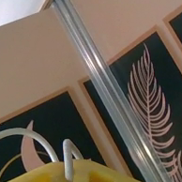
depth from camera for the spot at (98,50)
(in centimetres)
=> 90.2 cm.
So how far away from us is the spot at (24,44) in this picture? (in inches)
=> Around 34.2 in.
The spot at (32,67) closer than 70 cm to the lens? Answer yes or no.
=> No.
